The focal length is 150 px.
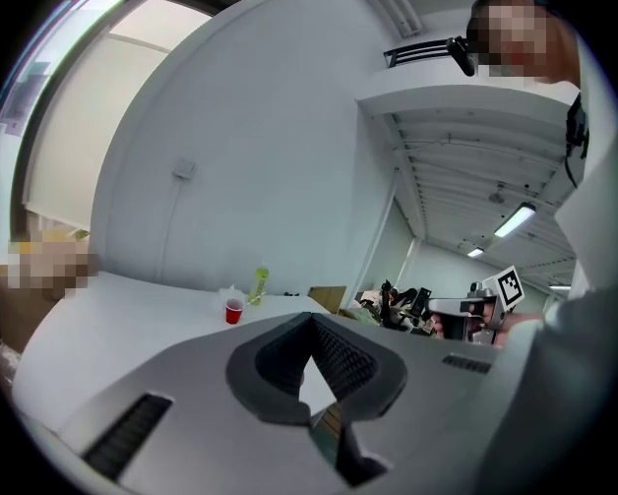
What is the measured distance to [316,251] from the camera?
1169 mm

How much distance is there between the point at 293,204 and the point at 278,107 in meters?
0.564

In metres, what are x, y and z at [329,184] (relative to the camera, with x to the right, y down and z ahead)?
(0.148, -0.464, 1.034)

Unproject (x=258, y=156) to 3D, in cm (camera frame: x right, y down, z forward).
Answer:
(-25.7, -45.6, 65.9)

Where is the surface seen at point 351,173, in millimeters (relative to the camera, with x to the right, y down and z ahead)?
(367, -636, 1168)

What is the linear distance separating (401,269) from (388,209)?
13.585 ft

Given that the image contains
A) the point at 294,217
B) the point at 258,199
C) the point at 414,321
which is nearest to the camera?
the point at 258,199

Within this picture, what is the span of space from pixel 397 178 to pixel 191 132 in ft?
7.521

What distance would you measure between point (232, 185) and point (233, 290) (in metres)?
0.483

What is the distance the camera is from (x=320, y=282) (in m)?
1.340

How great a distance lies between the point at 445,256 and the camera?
4.259 meters

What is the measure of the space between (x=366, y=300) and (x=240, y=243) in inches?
99.89

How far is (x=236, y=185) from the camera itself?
64.3cm

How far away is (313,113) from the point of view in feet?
2.452

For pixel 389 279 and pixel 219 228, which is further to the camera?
pixel 389 279

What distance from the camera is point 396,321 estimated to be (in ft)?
7.823

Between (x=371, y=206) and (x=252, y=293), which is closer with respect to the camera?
(x=252, y=293)

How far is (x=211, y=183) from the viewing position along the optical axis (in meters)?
0.565

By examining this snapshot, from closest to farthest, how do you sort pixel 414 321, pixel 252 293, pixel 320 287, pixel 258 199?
pixel 252 293 → pixel 258 199 → pixel 320 287 → pixel 414 321

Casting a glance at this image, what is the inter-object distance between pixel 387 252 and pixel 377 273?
20.40 inches

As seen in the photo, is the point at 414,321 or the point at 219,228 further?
the point at 414,321

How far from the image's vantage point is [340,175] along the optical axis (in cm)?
108.9

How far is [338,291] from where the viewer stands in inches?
62.82
